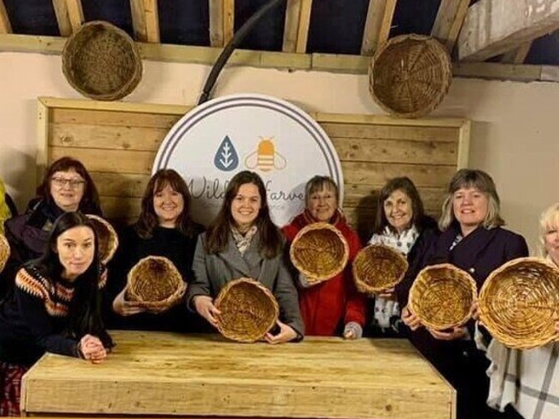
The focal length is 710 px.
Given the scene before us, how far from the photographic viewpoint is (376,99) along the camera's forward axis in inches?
149

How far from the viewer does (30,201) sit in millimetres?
3535

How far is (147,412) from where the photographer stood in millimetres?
2394

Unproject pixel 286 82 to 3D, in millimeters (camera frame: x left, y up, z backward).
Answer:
(-42, 721, -4018)

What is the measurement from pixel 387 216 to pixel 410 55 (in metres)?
0.92

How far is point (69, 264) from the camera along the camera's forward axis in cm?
261

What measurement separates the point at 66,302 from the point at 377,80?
2040 mm

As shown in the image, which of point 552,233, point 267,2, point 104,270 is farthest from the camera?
point 267,2

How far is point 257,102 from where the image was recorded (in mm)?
3849

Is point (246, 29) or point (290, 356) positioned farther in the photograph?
point (246, 29)

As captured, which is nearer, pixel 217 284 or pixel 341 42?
pixel 217 284

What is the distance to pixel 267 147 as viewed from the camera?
3.88 meters

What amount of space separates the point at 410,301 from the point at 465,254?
0.42 m

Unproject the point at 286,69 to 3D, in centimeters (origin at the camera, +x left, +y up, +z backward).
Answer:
(-4, 79, -401)

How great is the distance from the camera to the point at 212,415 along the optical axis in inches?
95.1

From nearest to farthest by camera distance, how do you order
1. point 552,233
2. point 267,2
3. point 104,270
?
point 552,233 → point 104,270 → point 267,2

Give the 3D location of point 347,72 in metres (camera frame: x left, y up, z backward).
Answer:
(-0.39, 0.78, -4.03)

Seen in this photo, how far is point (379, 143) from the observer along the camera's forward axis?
396 cm

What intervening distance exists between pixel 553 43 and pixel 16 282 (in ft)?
10.3

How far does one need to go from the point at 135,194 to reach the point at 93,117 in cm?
48

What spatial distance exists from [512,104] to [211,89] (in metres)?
1.74

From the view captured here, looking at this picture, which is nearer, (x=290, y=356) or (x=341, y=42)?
(x=290, y=356)

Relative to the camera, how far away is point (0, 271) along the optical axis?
3.15 metres
